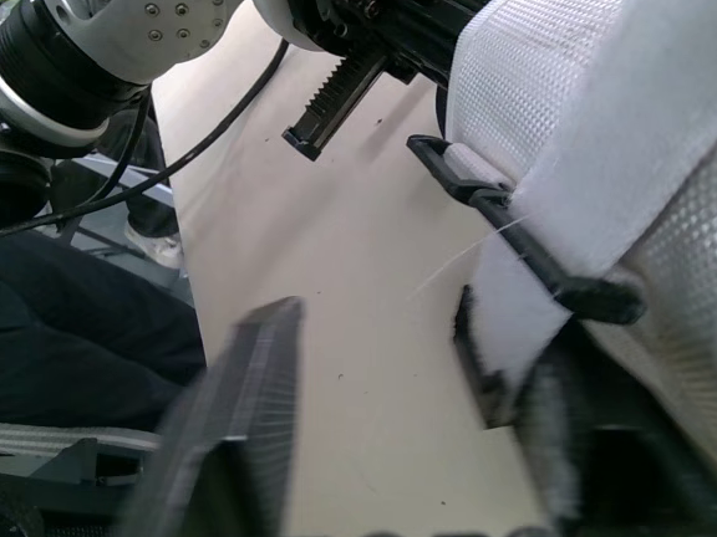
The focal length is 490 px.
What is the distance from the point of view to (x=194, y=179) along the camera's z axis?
300 millimetres

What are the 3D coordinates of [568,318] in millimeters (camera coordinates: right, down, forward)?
(28, 7, 65)

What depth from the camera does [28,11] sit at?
0.641 ft

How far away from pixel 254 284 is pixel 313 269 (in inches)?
1.41

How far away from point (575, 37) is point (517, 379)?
6.1cm

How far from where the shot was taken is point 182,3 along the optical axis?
0.620 ft

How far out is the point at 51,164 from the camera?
24.6 cm

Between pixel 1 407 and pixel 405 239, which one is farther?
pixel 1 407

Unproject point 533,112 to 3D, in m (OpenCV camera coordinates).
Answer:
(0.032, -0.028, 0.087)

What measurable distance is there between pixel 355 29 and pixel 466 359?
0.385 feet

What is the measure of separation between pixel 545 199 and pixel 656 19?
1.07 inches

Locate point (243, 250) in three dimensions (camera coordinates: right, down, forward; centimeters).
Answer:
(-5.7, -0.9, 24.2)

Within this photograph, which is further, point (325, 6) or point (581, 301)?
point (325, 6)

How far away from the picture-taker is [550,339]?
0.221ft

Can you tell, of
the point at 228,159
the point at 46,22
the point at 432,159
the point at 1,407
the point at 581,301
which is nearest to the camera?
the point at 581,301

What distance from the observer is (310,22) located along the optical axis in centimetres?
16.0

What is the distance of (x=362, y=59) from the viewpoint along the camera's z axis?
0.158 m

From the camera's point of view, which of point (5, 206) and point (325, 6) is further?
point (5, 206)

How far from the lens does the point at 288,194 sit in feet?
0.778

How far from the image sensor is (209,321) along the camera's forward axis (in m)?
0.236

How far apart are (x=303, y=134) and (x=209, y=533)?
130mm

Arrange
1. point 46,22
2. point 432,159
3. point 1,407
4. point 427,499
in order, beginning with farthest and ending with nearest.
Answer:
point 1,407, point 46,22, point 427,499, point 432,159

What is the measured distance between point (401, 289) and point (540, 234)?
105mm
